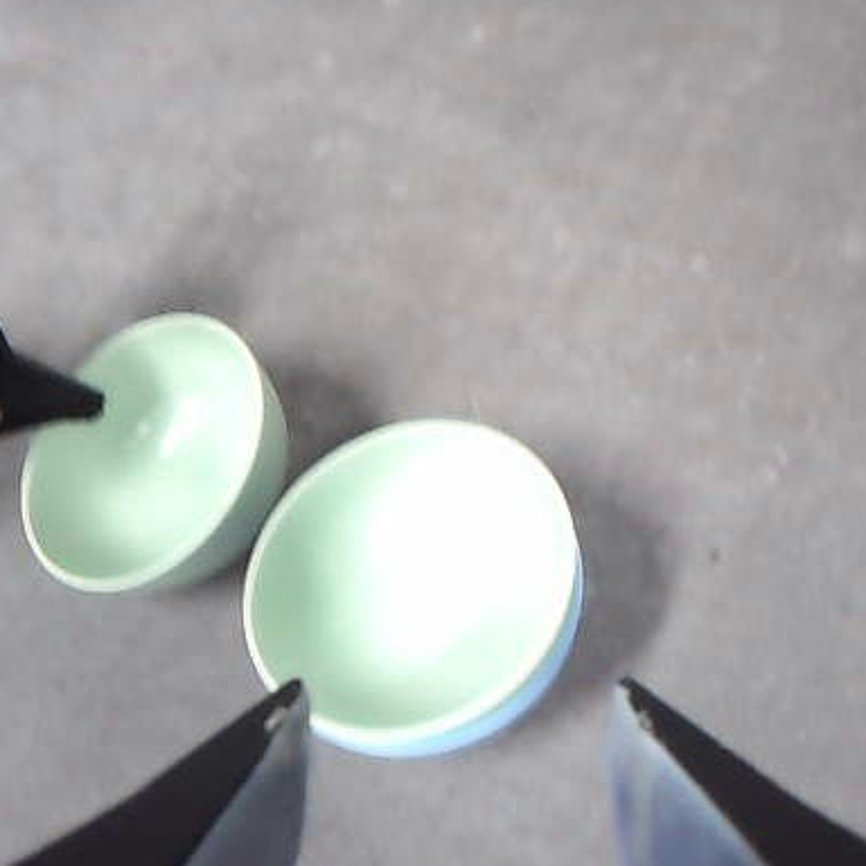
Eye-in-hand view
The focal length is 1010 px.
Query: In this wrist-cam shot, is the pale green bowl at (145, 495) right of the fingers?
Result: no
Query: how far in front of the tool tip is the pale green bowl at (145, 495), along the approach
I need it in millimeters. A rough figure will do.
Result: 362 millimeters
